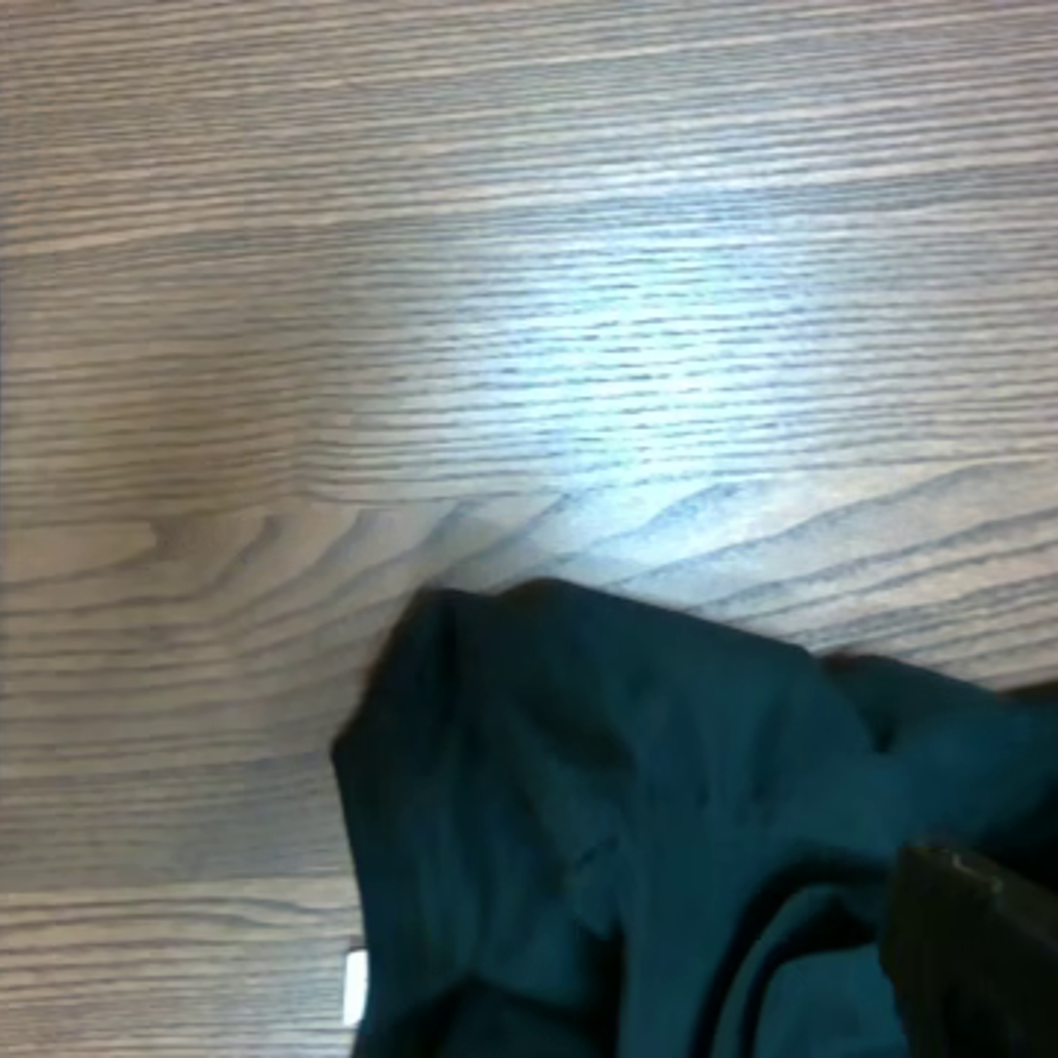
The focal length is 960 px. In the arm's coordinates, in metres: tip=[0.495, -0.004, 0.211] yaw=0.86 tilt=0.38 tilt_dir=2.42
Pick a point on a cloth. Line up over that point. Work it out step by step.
Cloth: at (645, 789)
Where the gripper would land: (430, 584)
Gap right in the picture ≈ 0.068 m
Gap up in the picture ≈ -0.063 m
Picture right, in the arm's axes = (cos(yaw), sin(yaw)) = (cos(0.86), sin(0.86)) = (0.652, 0.758)
Picture up, in the arm's axes = (-sin(yaw), cos(yaw)) = (-0.758, 0.652)
Move = gap right × picture right + gap up × picture up = 0.068 × (0.652, 0.758) + (-0.063) × (-0.758, 0.652) = (0.092, 0.010) m
Target = tip + move = (0.495, -0.004) + (0.092, 0.010) = (0.587, 0.006) m
Length of the move = √(0.092² + 0.010²) = 0.093 m
Lined up before moving (within 0.02 m)? 0.093 ≥ 0.02, so no
